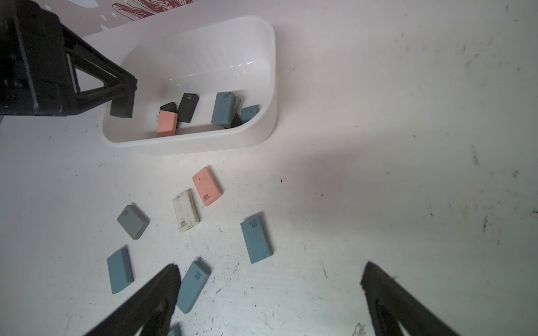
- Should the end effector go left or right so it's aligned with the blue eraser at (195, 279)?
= left
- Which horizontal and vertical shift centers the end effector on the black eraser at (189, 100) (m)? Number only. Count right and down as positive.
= -0.132, -0.040
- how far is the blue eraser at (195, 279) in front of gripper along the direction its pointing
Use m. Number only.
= 0.077
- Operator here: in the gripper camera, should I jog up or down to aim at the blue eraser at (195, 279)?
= down
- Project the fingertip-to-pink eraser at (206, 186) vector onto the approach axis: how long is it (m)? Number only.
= 0.151
